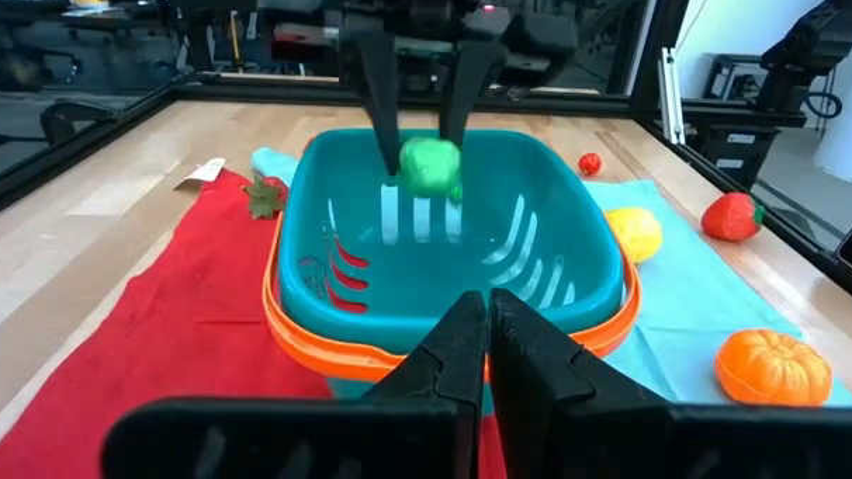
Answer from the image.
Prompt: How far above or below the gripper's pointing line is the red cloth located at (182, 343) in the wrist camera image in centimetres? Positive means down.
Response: 9.8

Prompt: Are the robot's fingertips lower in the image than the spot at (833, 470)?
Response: no

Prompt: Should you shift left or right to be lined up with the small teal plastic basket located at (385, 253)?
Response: left

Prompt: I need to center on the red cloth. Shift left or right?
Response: left

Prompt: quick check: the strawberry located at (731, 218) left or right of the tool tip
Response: right

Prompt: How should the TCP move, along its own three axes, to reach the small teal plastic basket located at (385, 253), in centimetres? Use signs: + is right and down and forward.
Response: -5.7, 8.4, 23.5

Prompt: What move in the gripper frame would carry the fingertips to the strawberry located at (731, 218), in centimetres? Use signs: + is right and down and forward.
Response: 24.5, 7.1, 28.7

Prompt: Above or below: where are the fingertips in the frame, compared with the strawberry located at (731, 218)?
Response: below

